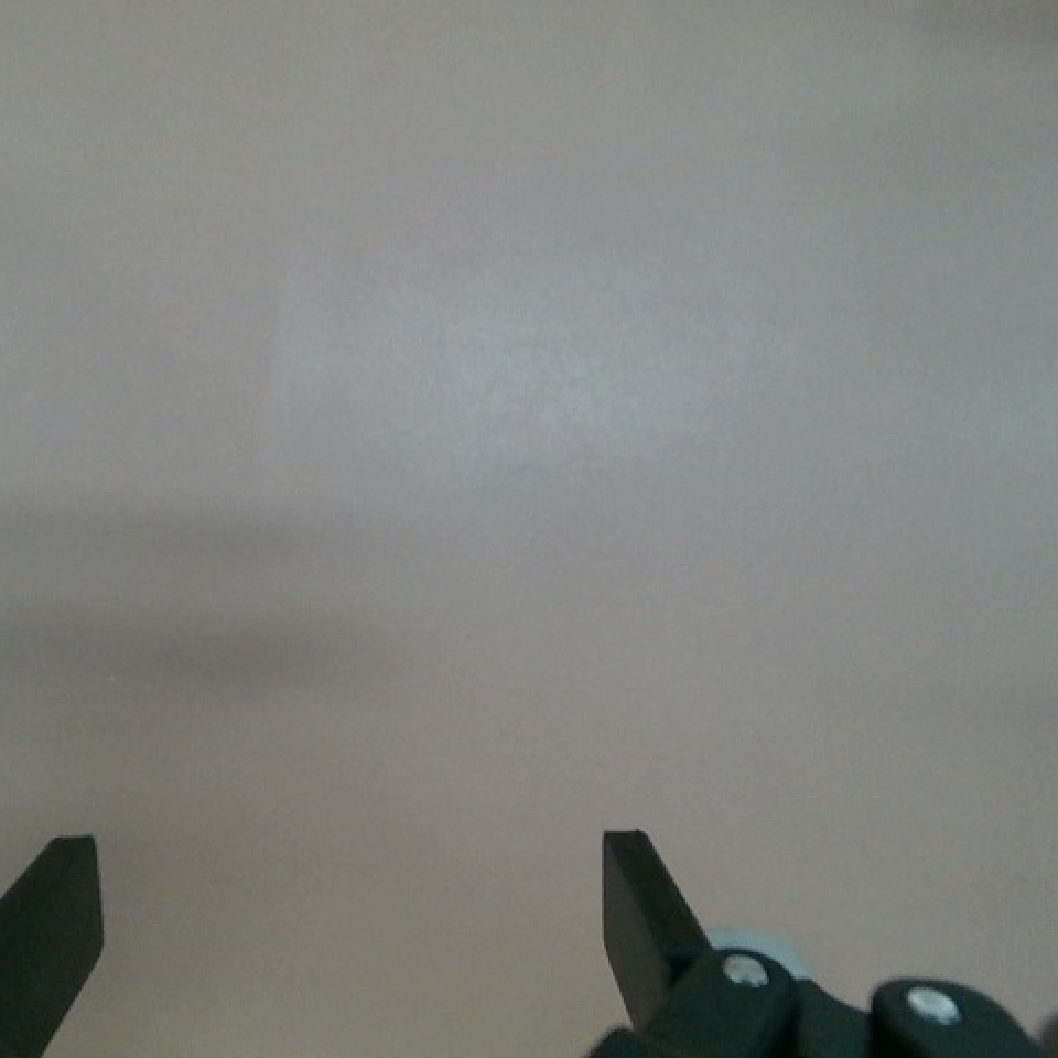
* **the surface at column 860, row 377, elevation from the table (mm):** 0
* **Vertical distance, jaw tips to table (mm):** 449
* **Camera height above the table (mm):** 607
